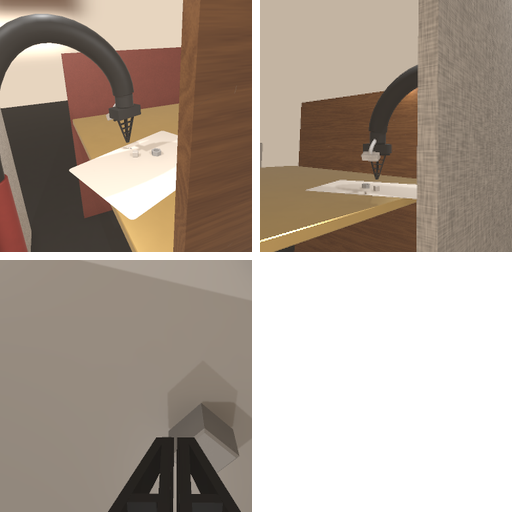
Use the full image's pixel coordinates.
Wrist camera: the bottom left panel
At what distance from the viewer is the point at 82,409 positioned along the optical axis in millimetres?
156

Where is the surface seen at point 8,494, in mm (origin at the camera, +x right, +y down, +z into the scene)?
(-54, 51, 184)

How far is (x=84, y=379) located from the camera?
148mm

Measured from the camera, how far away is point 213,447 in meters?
0.135

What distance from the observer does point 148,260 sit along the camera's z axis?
4.86 inches

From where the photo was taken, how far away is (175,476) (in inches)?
6.64

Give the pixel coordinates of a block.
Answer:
(207, 436)

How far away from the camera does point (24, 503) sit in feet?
0.610

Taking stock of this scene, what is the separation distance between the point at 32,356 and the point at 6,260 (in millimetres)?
35

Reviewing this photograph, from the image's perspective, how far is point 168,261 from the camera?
123mm

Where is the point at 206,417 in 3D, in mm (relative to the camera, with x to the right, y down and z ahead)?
(31, 12, 140)

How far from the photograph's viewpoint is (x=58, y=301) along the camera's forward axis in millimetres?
134
